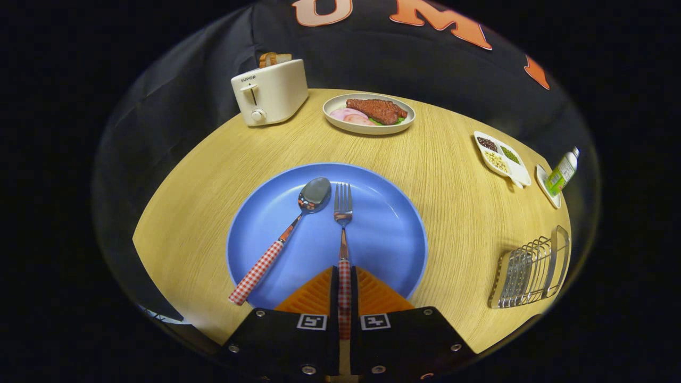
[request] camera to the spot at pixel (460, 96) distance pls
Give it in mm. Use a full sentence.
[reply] The camera sees the spot at pixel (460, 96) at a depth of 412 mm.
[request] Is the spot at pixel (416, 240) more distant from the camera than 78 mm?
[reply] Yes.
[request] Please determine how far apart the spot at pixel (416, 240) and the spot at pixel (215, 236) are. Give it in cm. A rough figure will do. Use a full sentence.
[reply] Measured point to point, the spot at pixel (416, 240) and the spot at pixel (215, 236) are 25 cm apart.
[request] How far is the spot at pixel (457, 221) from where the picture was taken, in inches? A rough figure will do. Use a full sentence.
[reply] The distance between the lens and the spot at pixel (457, 221) is 8 in.
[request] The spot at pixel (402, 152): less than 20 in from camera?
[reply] Yes.
